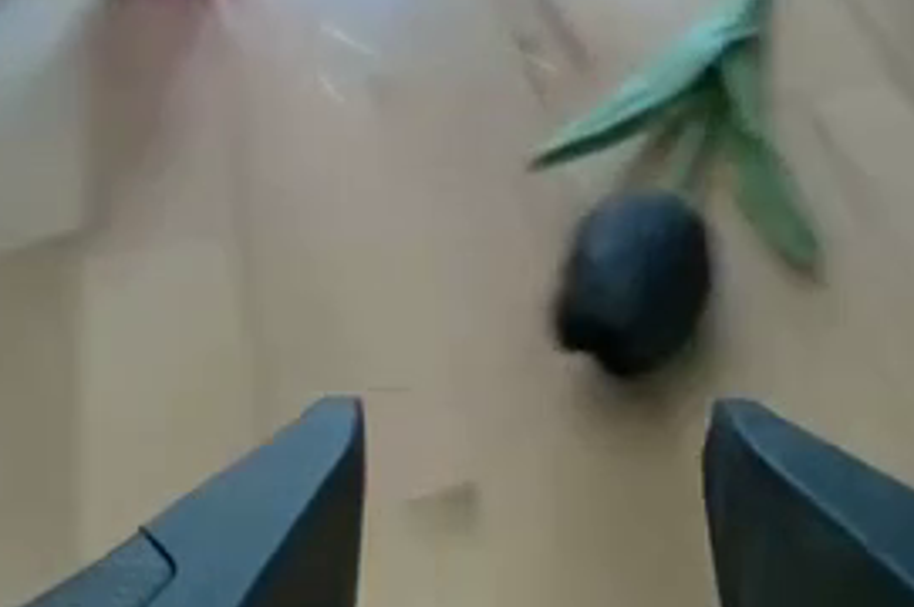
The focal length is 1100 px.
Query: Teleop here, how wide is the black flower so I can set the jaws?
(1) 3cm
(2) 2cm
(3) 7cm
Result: (1) 3cm
